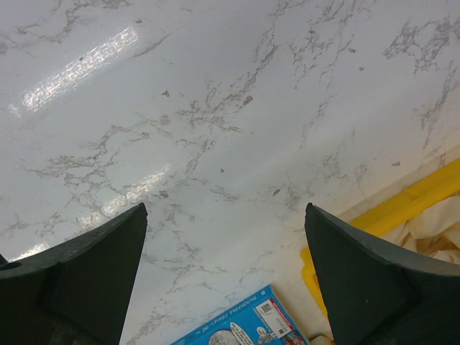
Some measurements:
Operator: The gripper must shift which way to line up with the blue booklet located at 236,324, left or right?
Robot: Right.
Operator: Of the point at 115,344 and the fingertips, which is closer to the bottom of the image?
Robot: The point at 115,344.
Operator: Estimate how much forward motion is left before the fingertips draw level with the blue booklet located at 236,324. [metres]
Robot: Approx. 0.015 m.
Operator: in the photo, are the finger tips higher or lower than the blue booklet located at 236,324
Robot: Higher.
